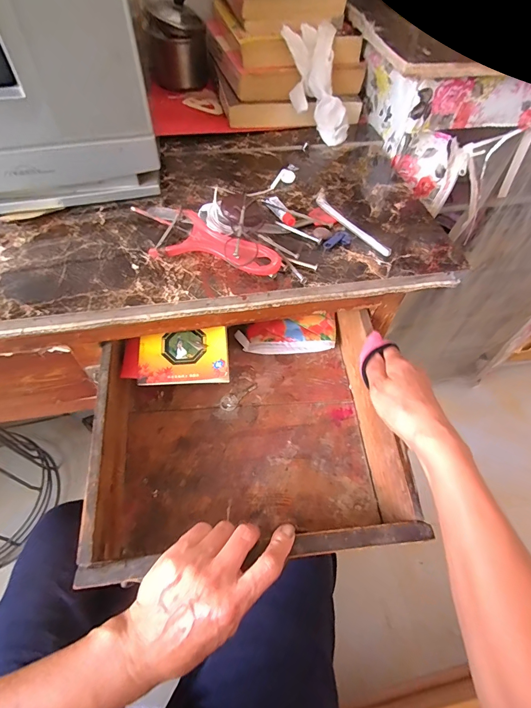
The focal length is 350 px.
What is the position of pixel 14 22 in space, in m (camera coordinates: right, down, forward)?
(-0.186, -0.246, 0.262)

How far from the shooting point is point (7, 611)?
46.7cm

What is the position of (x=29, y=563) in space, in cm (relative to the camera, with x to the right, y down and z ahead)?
(-33.1, 29.5, 49.8)

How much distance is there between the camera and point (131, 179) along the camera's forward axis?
37.3cm

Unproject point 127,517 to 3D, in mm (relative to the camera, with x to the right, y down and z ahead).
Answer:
(-155, 184, 399)

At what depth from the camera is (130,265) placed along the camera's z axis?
334 millimetres

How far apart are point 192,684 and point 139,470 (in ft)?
0.864

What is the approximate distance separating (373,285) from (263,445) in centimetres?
23.6

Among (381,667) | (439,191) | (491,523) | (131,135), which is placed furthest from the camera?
(381,667)

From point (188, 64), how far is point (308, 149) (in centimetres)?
26.5

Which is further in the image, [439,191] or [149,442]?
[439,191]

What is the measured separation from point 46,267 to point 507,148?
596 millimetres

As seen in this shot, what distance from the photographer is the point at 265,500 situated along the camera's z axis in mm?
420

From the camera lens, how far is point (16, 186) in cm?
35.2

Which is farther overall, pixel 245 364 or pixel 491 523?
pixel 245 364

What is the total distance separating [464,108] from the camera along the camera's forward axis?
0.440m

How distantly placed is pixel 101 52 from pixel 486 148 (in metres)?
0.477

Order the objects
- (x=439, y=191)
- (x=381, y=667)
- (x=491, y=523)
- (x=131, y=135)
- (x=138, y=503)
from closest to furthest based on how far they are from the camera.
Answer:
(x=491, y=523)
(x=131, y=135)
(x=138, y=503)
(x=439, y=191)
(x=381, y=667)

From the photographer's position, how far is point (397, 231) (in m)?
0.382

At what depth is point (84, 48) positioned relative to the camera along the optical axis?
0.947 feet

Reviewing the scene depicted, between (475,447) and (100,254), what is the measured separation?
1184mm

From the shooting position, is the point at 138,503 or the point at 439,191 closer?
the point at 138,503

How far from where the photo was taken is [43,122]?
1.032 ft
